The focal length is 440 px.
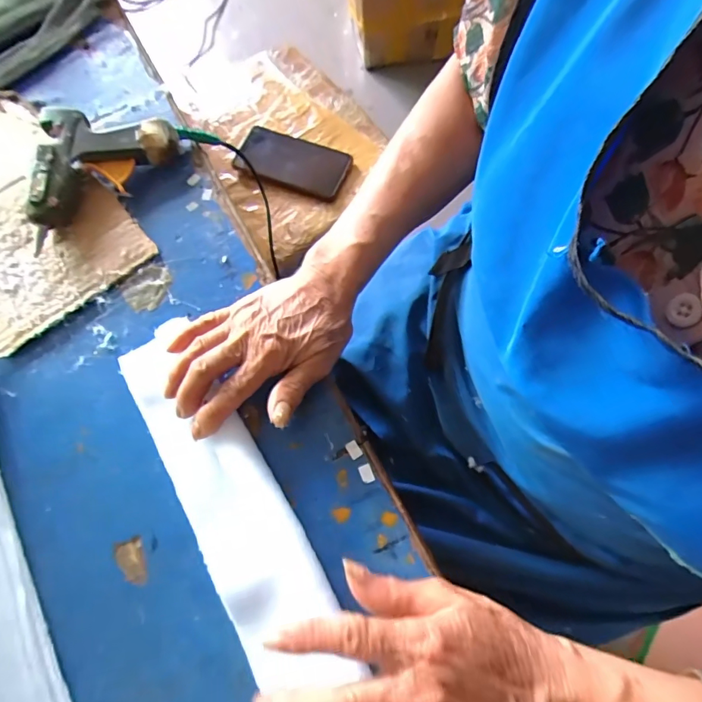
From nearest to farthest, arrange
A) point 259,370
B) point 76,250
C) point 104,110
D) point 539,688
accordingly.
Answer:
point 539,688
point 259,370
point 76,250
point 104,110

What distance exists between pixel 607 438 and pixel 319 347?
18.4cm

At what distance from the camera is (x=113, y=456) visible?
32.8cm

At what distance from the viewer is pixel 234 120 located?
2.320 feet

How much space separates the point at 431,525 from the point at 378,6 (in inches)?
47.88

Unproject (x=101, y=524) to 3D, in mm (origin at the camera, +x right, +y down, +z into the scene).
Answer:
(-174, 121, 310)

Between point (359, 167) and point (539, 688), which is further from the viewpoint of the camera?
point (359, 167)

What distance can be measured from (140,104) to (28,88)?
0.389 feet

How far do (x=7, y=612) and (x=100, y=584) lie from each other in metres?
0.05

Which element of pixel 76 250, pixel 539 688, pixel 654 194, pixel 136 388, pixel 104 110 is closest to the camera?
pixel 654 194

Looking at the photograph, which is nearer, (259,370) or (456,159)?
(259,370)

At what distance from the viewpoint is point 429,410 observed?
0.39 meters

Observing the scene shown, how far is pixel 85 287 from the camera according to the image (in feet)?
1.19

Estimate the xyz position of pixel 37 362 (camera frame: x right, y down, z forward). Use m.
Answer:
(-0.249, 0.009, 0.353)

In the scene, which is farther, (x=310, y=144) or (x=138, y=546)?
(x=310, y=144)

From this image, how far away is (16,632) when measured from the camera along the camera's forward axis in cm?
27.2

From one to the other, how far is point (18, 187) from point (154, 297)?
0.17m

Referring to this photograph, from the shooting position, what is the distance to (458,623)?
225mm

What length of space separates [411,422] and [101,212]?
13.00 inches

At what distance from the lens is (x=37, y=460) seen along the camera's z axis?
0.33m

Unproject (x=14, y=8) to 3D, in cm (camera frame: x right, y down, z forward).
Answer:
(-34.6, -35.2, 45.7)

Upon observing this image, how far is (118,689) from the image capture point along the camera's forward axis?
27.9 centimetres

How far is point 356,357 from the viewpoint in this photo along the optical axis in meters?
0.39
